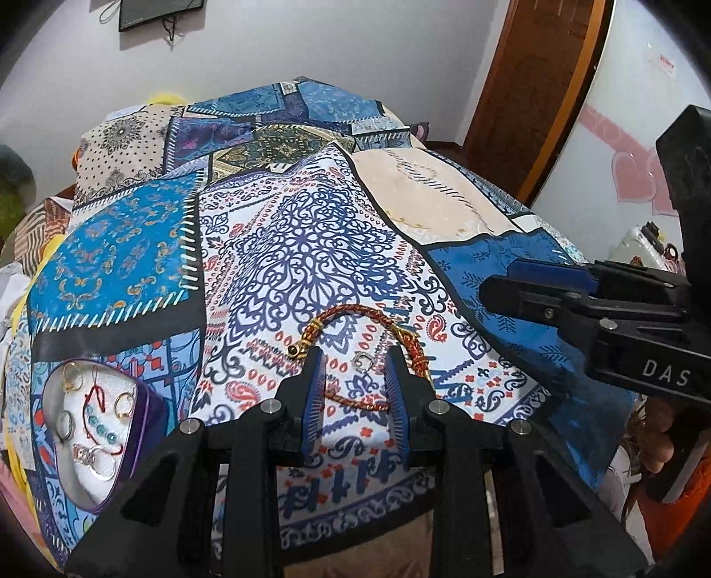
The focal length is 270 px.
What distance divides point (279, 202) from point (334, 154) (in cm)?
8.7

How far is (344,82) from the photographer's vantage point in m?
1.235

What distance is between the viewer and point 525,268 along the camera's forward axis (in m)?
0.144

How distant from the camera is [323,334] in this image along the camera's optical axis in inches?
5.48

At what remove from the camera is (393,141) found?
0.523 meters

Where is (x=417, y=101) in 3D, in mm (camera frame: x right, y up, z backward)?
(421, 1277, -1535)

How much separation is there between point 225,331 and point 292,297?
41 millimetres

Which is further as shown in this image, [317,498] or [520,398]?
[520,398]

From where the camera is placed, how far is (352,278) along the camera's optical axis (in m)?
0.160

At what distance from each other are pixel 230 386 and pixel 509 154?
2027mm

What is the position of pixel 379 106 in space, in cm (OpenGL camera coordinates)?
(6.2, 49.0, -62.4)

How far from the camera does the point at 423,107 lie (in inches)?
62.73

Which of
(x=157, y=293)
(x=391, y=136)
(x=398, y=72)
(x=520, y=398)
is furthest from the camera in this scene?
(x=398, y=72)

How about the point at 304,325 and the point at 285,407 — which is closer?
the point at 285,407

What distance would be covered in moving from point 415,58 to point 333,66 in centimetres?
56.1

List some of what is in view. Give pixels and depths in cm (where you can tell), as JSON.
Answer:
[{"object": "purple heart-shaped jewelry box", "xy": [85, 427]}, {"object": "small silver ring", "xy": [364, 362]}, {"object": "wooden door", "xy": [546, 89], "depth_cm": 102.1}, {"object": "red-and-gold braided bracelet", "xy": [356, 313]}]

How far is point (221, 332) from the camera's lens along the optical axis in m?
0.132

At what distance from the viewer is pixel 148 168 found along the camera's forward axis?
35.9cm
